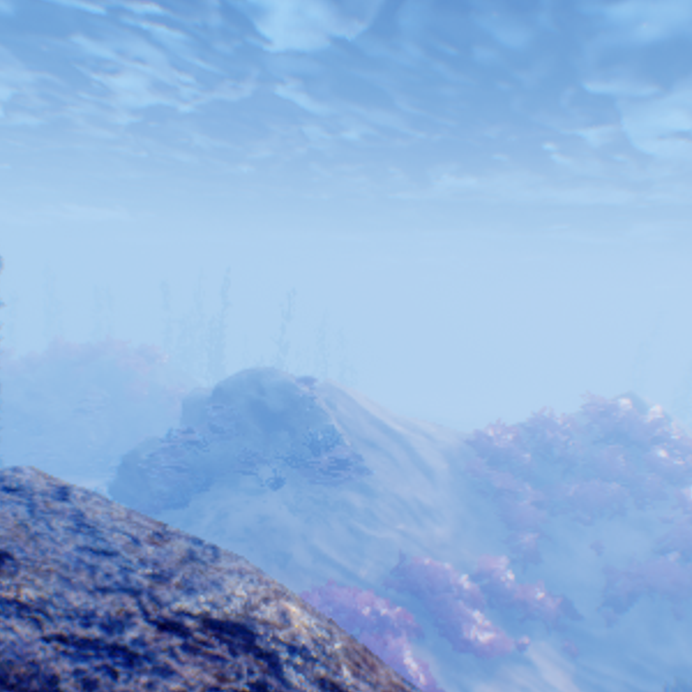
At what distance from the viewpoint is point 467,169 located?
1284 inches

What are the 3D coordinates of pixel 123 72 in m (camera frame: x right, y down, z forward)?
(-6.51, -7.66, 22.47)

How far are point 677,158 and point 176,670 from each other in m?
29.6

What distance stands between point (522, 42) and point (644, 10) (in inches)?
112

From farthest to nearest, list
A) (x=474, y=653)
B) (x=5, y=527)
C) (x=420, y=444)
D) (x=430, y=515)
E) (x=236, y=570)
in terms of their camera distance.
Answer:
(x=420, y=444) → (x=430, y=515) → (x=474, y=653) → (x=236, y=570) → (x=5, y=527)

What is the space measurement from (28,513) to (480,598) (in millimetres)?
13415

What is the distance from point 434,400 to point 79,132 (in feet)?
135

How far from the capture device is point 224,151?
3212 centimetres

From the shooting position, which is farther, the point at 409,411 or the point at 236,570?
the point at 409,411

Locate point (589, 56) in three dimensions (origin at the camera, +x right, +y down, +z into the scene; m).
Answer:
(5.65, -6.57, 19.12)

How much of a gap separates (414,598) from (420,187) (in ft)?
85.6

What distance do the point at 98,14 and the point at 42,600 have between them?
60.7 feet

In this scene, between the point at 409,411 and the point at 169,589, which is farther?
the point at 409,411

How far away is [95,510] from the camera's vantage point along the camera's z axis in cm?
318

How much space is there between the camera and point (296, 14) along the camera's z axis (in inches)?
695

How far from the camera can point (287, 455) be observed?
17837 mm

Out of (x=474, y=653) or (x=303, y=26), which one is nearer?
(x=474, y=653)

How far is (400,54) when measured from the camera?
775 inches

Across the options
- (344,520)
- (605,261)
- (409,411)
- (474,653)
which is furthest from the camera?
(605,261)

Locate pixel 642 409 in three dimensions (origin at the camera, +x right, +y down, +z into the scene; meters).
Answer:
(8.75, 2.08, 22.52)

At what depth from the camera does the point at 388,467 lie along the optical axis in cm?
1828

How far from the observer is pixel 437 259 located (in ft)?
246

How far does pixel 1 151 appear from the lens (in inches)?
1390
